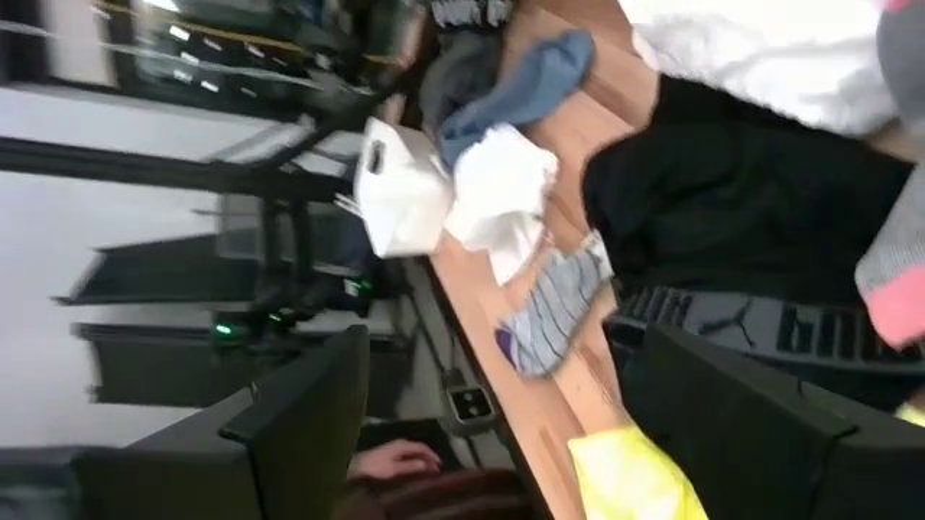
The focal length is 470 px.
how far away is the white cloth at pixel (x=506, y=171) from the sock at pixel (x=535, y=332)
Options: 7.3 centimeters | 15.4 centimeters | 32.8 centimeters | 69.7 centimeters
15.4 centimeters
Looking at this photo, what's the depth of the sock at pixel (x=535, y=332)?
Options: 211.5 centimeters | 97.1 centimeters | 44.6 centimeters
44.6 centimeters
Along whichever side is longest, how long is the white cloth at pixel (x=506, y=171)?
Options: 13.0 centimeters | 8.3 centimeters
13.0 centimeters
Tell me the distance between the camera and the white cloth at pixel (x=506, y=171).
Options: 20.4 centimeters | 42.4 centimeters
42.4 centimeters
